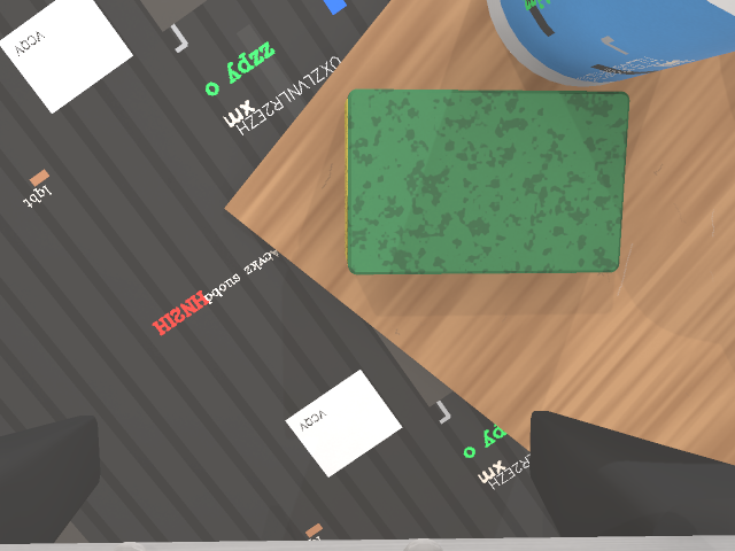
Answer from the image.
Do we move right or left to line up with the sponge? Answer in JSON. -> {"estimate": "right"}
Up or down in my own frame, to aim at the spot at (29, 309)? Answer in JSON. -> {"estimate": "up"}
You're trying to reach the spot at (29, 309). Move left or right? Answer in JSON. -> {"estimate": "left"}
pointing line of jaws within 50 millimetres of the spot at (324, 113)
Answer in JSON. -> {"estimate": false}
